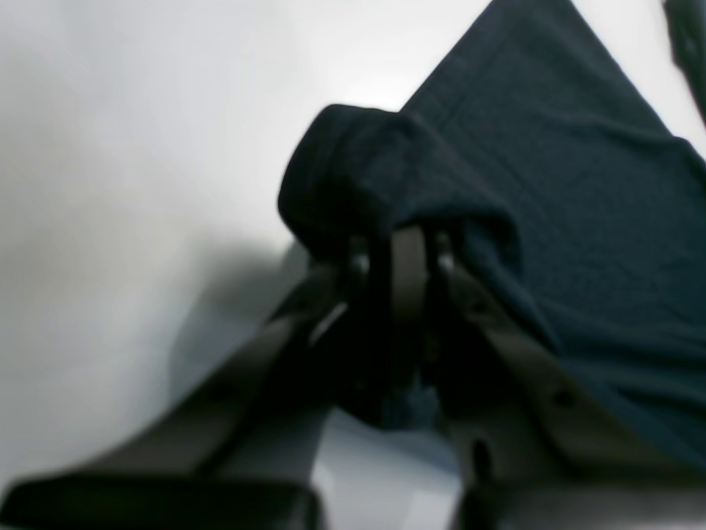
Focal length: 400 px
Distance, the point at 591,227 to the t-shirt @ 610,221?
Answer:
0.020 meters
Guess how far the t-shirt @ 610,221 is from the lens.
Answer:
0.265 meters from the camera.
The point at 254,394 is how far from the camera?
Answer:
Depth: 0.064 meters.
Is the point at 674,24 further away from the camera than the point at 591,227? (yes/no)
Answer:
Yes.
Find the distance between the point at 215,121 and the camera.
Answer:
Estimated at 0.209 meters.
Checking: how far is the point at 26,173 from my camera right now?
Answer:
Approximately 0.184 meters.
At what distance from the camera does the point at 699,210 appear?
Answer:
Looks like 0.291 meters.
